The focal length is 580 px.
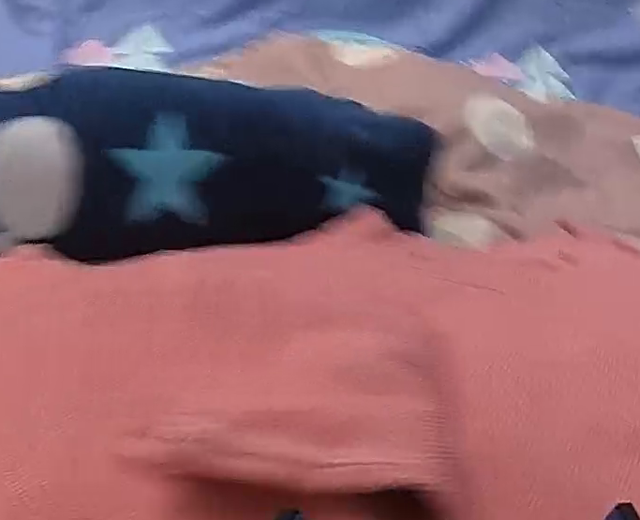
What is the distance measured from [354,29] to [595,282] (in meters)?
0.656

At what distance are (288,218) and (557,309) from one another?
141 millimetres

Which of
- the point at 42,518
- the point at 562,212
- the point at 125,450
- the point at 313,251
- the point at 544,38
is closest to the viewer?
the point at 42,518

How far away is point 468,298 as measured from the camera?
0.243 meters

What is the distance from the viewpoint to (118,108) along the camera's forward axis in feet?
0.926

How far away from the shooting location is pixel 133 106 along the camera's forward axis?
28.4cm

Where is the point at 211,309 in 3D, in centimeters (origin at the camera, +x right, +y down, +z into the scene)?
(-4.3, 1.8, 22.5)

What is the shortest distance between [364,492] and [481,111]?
42.3 cm

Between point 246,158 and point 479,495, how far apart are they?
19.8 centimetres

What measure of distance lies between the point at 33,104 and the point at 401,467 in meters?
0.265

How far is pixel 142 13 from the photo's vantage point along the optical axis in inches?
30.26

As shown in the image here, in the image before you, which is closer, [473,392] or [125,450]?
[125,450]

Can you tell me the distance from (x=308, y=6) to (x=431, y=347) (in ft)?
2.359

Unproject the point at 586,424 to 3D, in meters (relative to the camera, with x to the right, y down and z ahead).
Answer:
(0.094, 0.057, 0.182)

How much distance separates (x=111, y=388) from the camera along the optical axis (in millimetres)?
182

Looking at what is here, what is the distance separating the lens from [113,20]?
0.757 meters

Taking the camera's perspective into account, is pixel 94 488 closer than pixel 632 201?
Yes

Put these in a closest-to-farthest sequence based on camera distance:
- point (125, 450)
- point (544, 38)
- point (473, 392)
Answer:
1. point (125, 450)
2. point (473, 392)
3. point (544, 38)

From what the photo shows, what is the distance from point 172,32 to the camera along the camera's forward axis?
0.768 metres

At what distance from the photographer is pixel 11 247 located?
28.3 cm

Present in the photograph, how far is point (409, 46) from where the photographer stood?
2.658 feet

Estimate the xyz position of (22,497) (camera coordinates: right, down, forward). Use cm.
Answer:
(-9.1, 6.2, 14.3)

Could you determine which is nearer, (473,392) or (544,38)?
(473,392)
